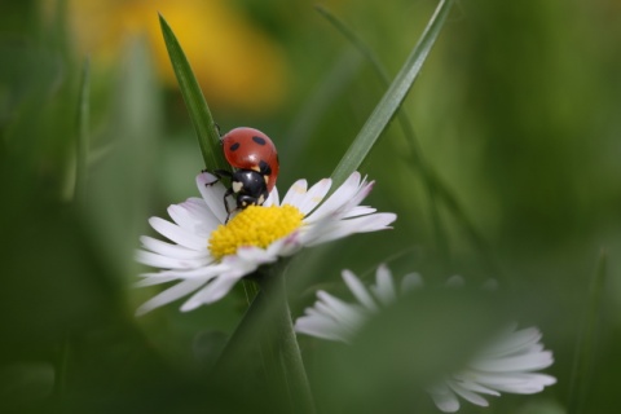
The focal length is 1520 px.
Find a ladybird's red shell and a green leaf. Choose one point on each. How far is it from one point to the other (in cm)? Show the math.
Ladybird's red shell: pixel (251, 152), depth ~ 13.8 cm
Green leaf: pixel (194, 102), depth ~ 12.7 cm
Offset in the image plane ~ 0.6 cm
Depth offset = 13.8 - 12.7 = 1.1 cm
Distance = sqrt(offset in the image plane**2 + depth offset**2) = sqrt(0.6**2 + 1.1**2) = 1.3 cm
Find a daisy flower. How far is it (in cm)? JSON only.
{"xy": [246, 234], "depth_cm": 11.8}
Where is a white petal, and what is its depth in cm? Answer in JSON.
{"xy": [349, 228], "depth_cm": 11.1}
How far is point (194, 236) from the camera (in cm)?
12.5
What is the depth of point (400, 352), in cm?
8.7
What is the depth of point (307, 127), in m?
0.204
